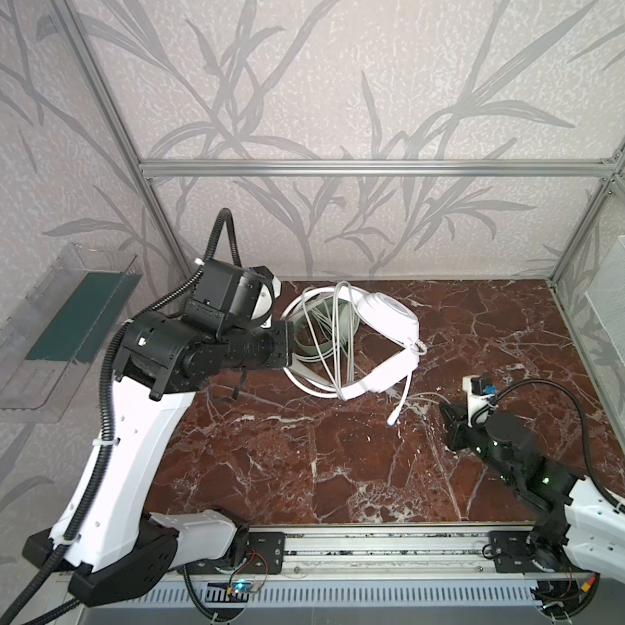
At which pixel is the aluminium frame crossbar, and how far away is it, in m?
(578, 167), 0.965 m
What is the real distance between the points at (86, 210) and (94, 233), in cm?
5.0
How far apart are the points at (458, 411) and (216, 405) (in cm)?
58.9
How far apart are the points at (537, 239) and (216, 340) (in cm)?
106.8
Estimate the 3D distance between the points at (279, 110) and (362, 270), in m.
0.54
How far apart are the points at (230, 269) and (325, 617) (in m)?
0.66
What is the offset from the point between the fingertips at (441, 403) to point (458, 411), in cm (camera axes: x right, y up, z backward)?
1.6, 0.3, 7.2
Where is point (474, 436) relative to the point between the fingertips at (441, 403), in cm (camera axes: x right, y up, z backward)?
3.5, -3.2, 11.2
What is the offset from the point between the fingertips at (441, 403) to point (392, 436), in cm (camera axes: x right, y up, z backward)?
-9.4, -10.0, -9.7
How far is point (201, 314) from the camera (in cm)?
42.4
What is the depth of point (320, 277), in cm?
127.0
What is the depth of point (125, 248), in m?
0.95
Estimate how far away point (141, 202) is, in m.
1.01
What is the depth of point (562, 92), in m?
0.85
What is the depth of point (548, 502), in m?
0.58
